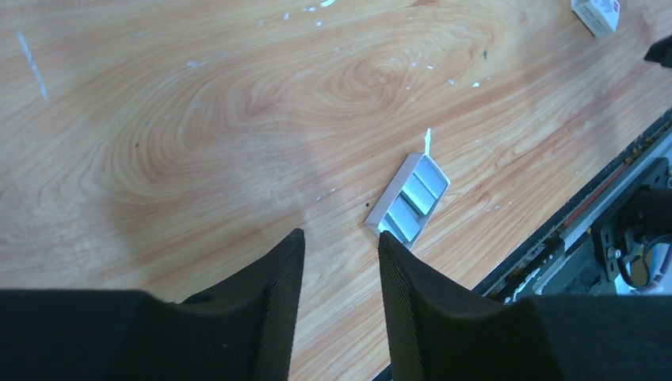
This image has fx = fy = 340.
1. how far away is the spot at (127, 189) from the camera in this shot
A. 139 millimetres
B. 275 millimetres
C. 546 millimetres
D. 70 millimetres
A
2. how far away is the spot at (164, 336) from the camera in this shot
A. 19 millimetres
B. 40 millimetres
B
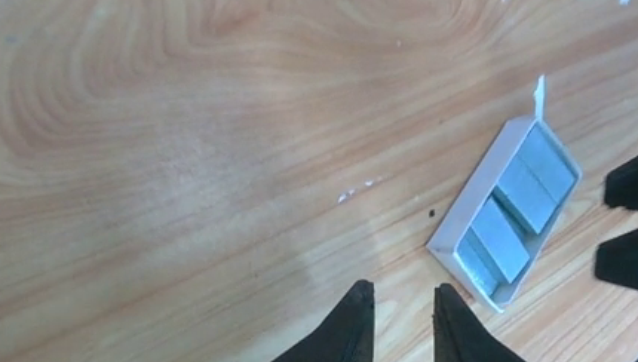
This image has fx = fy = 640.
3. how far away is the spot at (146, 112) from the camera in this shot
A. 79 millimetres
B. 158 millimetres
B
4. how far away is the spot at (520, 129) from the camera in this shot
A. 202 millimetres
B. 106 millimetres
A
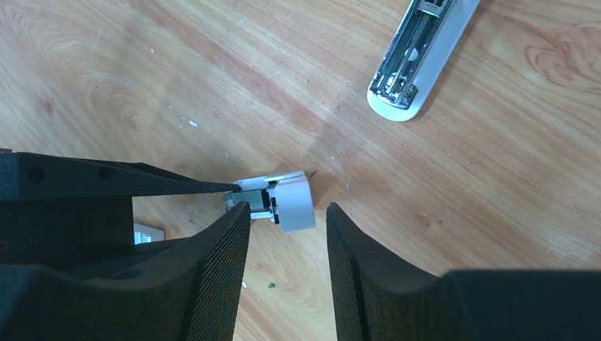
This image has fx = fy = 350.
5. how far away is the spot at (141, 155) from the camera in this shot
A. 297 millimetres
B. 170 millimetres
A
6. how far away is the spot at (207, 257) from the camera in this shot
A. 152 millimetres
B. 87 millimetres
B
